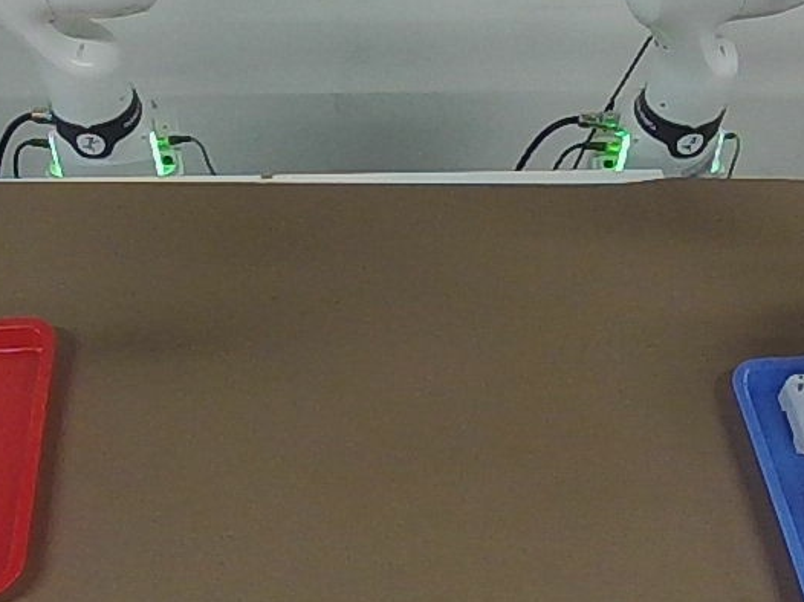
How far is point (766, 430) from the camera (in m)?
1.00
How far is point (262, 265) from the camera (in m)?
1.16
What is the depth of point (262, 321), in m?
1.11
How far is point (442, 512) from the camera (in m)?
0.96
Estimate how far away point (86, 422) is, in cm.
102.1
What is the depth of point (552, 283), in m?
1.15
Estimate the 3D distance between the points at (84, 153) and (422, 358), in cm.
58.5
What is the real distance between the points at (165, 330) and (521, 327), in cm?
41.8
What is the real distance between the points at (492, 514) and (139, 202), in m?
0.62
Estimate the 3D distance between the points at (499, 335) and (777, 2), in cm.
53.7
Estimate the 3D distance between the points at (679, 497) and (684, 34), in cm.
58.0
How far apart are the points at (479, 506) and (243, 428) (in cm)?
26.7
